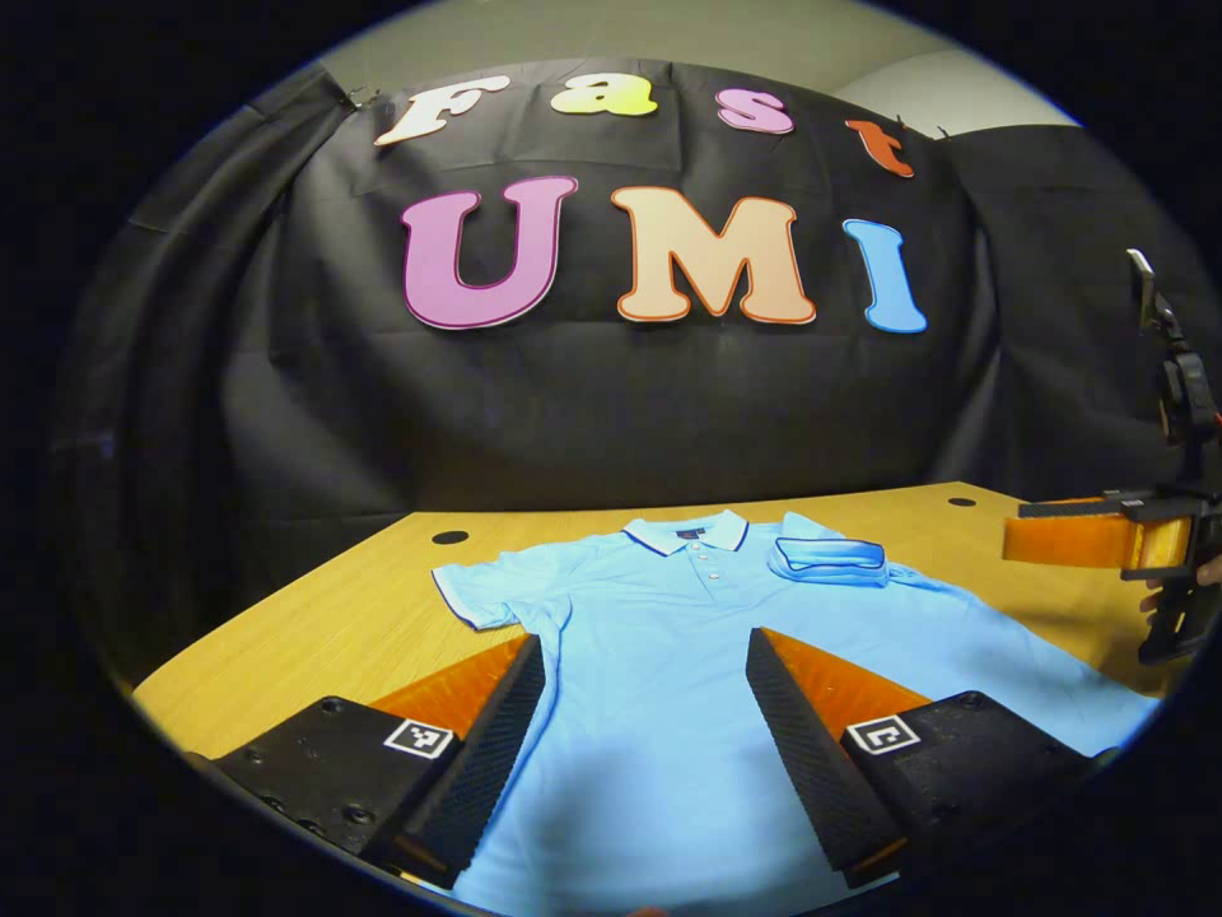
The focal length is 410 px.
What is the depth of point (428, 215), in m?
0.51
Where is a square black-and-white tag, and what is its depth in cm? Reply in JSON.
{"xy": [423, 740], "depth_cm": 5.9}
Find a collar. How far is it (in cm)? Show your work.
Location: (723, 526)
Endpoints: (632, 537), (747, 529)
Size in the image = sqrt((747 - 632)**2 + (537 - 529)**2) = 115 px
Real size ~ 14.0 cm
Distance from the camera = focal length * real size / size in the image = 410 * 14.0 / 115 = 49.9 cm
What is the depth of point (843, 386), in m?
0.64
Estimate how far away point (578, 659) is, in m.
0.24
